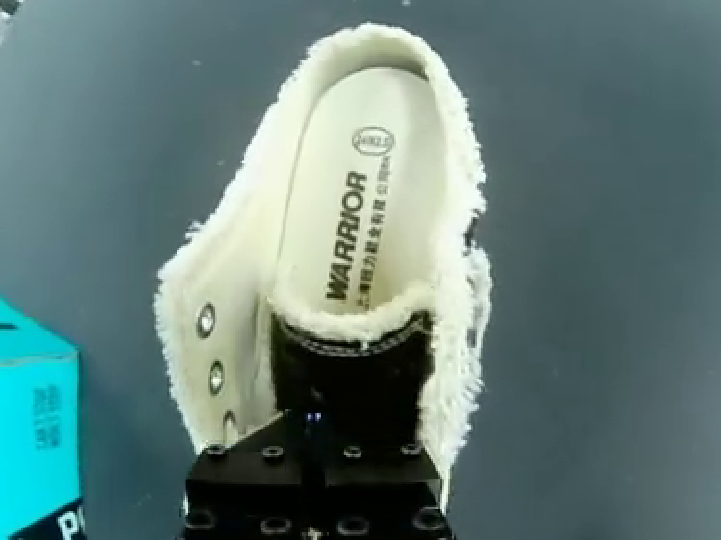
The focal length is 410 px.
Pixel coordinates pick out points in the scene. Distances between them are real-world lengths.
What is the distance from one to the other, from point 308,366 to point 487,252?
97mm

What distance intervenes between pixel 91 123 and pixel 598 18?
0.338 metres

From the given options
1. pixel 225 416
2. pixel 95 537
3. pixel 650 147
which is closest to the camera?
pixel 225 416

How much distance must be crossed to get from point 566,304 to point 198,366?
145mm

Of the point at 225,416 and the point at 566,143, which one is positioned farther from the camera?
the point at 566,143

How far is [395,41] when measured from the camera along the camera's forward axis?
0.136 meters

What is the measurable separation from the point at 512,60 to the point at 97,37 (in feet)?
1.054

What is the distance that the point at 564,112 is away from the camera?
16.2 centimetres

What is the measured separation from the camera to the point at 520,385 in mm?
162

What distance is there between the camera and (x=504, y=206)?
168 millimetres

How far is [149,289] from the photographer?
8.31 inches

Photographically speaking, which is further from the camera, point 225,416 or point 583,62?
point 583,62

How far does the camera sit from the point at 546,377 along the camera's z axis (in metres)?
0.159

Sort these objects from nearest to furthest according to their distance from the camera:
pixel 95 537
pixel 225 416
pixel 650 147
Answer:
pixel 225 416 → pixel 650 147 → pixel 95 537

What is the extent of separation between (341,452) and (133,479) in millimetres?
211

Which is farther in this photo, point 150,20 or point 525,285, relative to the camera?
point 150,20

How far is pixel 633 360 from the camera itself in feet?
0.489

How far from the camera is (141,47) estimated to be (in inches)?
9.11

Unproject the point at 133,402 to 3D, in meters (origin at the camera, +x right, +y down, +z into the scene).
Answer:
(-0.136, 0.082, 0.211)

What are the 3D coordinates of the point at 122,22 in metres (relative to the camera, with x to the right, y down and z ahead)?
(-0.187, -0.204, 0.242)

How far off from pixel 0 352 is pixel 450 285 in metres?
0.247

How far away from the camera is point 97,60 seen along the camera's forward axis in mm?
245

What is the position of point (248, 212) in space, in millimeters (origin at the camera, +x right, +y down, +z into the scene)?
(-33, -17, 116)
